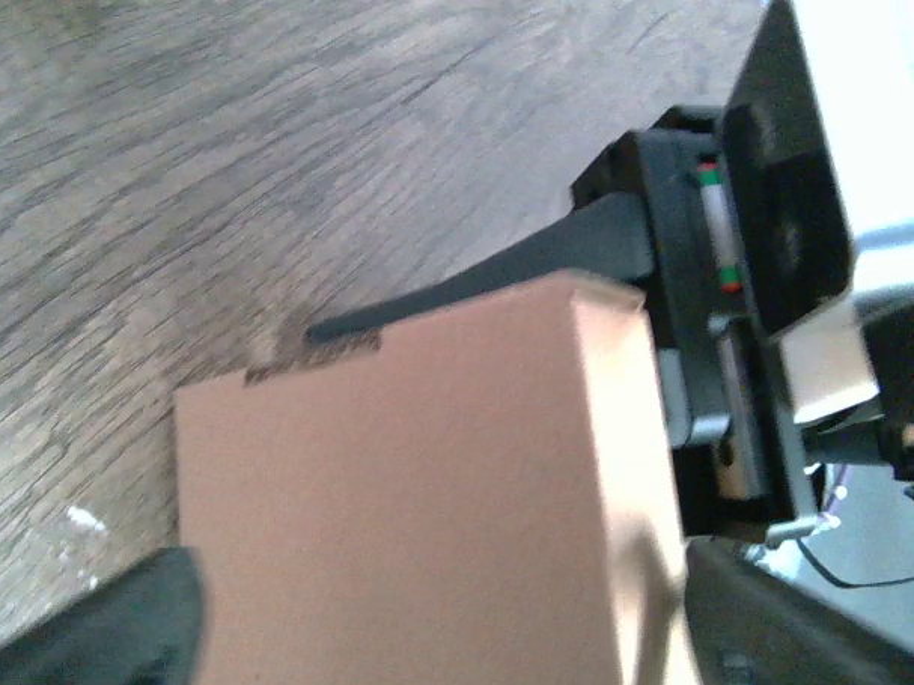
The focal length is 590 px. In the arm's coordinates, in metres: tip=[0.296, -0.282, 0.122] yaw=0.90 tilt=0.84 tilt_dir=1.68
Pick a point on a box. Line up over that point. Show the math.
Box: at (429, 518)
Where the gripper would land: (396, 567)
Gap right in the picture: about 0.003 m
Gap up in the picture: about 0.009 m
Picture right, in the arm's axes = (cos(yaw), sin(yaw)) = (cos(0.90), sin(0.90)) = (0.622, 0.783)
Picture up, in the arm's axes = (-sin(yaw), cos(yaw)) = (-0.783, 0.622)
Move = gap right * picture right + gap up * picture up = 0.003 * (0.622, 0.783) + 0.009 * (-0.783, 0.622) = (-0.005, 0.008) m
New position = tip + move = (0.296, -0.282) + (-0.005, 0.008) = (0.291, -0.274) m
Length of the move = sqrt((-0.005)^2 + 0.008^2) = 0.009 m
Lined up before moving (within 0.02 m)? 0.009 < 0.02, so yes
